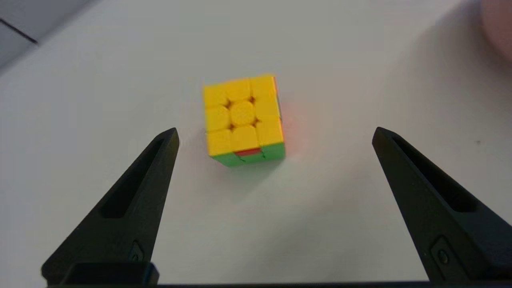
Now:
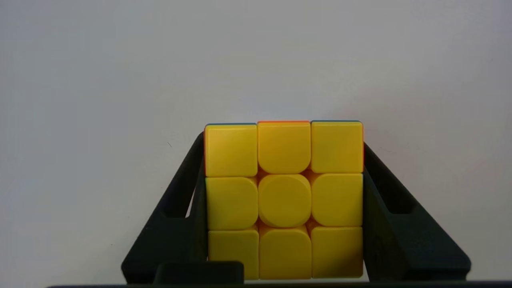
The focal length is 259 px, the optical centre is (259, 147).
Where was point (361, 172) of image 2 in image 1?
[275, 104]
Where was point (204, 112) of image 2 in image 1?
[195, 111]
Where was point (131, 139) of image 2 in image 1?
[150, 134]
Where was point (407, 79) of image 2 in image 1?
[307, 74]
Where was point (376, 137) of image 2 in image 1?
[297, 107]
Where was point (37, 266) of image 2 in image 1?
hidden
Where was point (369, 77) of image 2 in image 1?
[286, 76]
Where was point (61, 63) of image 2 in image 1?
[102, 97]
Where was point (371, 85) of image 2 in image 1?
[288, 80]
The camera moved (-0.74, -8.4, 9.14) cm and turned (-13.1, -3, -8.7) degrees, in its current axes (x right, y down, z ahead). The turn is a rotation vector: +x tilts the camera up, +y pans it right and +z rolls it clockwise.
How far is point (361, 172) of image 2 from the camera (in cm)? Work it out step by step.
In image 1: (275, 104)
Lens distortion: small
With the camera's turn undone = (275, 104) rotated by (13.1, 3, 8.7) degrees = (302, 44)
Parallax in y = 44 − 172 = -128 px
Pixels from centre = 44 − 147 = -103 px
Depth = (focal length × move down − pixels from centre × move ahead) / parallax = (259 × (-8.4) − (-103) × 9.14) / (-128) = (-2175.6 − (-941.42)) / (-128) = -1234.18 / (-128) = 9.6 cm
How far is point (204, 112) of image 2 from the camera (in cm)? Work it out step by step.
In image 1: (195, 111)
Lens distortion: small
With the camera's turn undone = (195, 111) rotated by (13.1, 3, 8.7) degrees = (217, 39)
Parallax in y = 39 − 112 = -73 px
Pixels from centre = 39 − 147 = -108 px
Depth = (focal length × move down − pixels from centre × move ahead) / parallax = (259 × (-8.4) − (-108) × 9.14) / (-73) = (-2175.6 − (-987.12)) / (-73) = -1188.48 / (-73) = 16.3 cm
